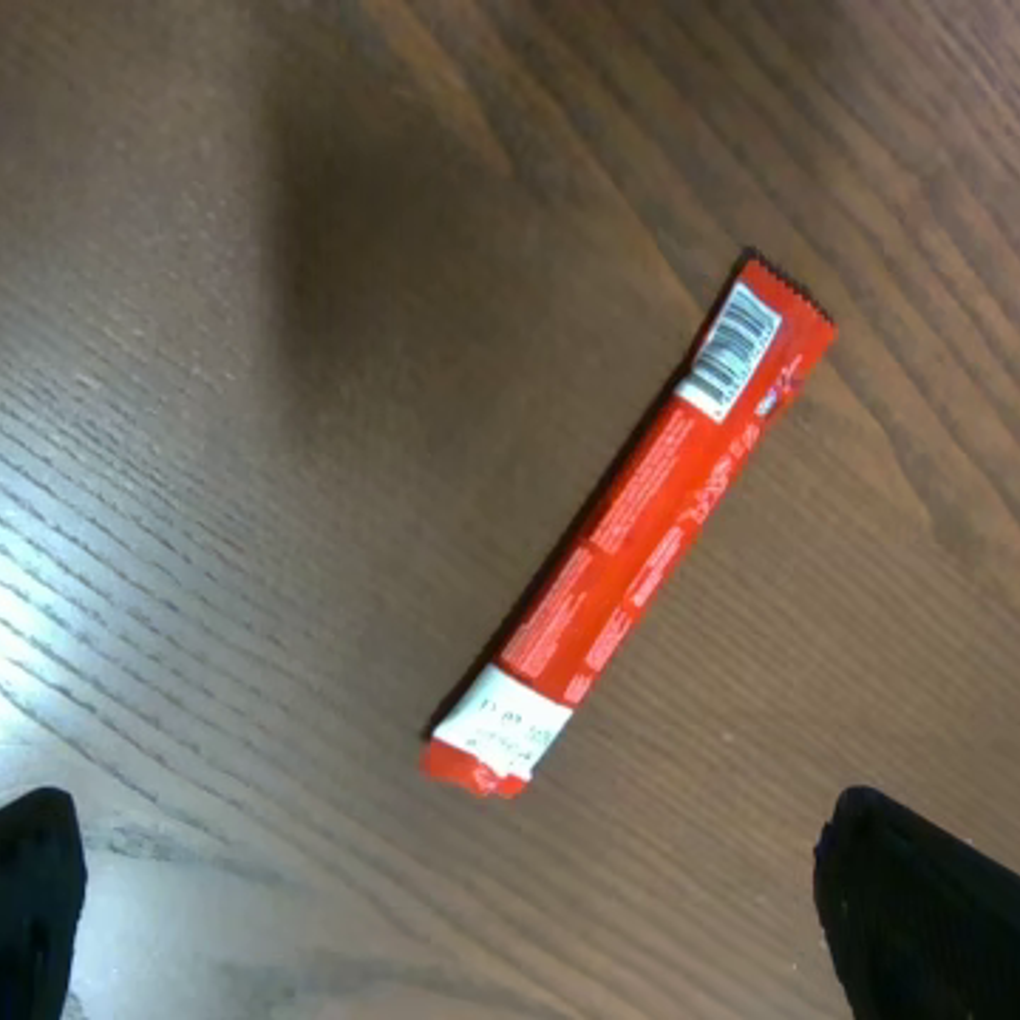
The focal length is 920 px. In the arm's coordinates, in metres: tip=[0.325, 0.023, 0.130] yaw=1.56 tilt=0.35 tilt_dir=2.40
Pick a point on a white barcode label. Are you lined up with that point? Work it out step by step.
White barcode label: pixel (743, 335)
Where the gripper would land: (299, 535)
Offset right in the picture ≈ 0.111 m
Offset up in the picture ≈ 0.051 m
Picture right, in the arm's axes = (cos(yaw), sin(yaw)) = (cos(1.56), sin(1.56)) = (0.011, 1.000)
Picture up, in the arm's axes = (-sin(yaw), cos(yaw)) = (-1.000, 0.011)
Move = offset right · picture right + offset up · picture up = 0.111 · (0.011, 1.000) + 0.051 · (-1.000, 0.011) = (-0.050, 0.112) m
Goal = tip + move = (0.325, 0.023) + (-0.050, 0.112) = (0.275, 0.135) m
Length of the move = √((-0.050)² + 0.112²) = 0.123 m
Lined up (within 0.02 m)? 0.123 ≥ 0.02, so no
